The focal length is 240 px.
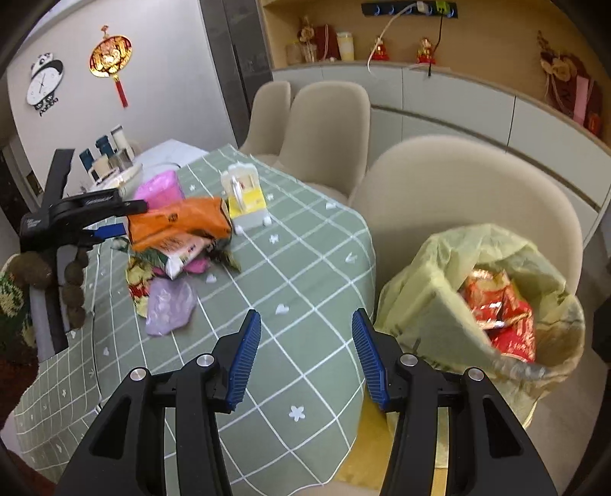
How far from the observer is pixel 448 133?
2.082ft

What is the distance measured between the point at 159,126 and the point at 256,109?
1.02 m

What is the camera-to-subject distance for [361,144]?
0.72 meters

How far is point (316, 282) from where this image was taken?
0.844 feet

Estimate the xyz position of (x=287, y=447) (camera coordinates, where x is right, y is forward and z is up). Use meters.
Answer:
(-0.015, 0.145, -0.155)

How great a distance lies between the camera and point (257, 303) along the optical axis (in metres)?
0.25

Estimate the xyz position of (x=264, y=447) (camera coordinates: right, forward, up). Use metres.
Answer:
(-0.034, 0.147, -0.158)

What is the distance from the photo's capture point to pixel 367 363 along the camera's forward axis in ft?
0.28

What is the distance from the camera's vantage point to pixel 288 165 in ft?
3.35

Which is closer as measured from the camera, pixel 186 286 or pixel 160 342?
pixel 160 342

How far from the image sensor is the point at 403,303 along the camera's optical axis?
0.20m

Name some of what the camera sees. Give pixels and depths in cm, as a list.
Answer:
- yellow-green liner (437, 318): 16.0 cm
- yellow-and-white package (244, 198): 33.7 cm

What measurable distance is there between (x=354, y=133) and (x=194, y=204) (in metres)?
0.67

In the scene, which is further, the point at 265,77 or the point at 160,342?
the point at 265,77

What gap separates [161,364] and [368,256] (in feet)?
0.91

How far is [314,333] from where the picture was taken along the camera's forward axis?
8.52 inches

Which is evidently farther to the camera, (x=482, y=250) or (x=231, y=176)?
(x=231, y=176)

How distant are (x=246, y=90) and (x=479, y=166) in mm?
1719
